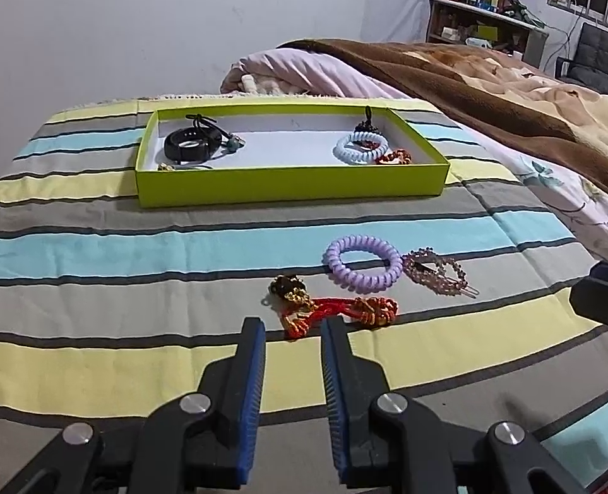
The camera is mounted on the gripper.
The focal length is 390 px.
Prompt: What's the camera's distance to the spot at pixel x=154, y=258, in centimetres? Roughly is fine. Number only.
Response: 25

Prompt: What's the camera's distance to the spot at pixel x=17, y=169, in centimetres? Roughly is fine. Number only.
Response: 33

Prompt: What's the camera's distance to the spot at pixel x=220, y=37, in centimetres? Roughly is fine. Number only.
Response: 132

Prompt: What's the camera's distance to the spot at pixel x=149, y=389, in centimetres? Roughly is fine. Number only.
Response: 18

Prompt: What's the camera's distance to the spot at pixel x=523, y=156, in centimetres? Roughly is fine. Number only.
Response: 58

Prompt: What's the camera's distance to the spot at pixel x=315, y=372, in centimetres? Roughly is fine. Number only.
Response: 20

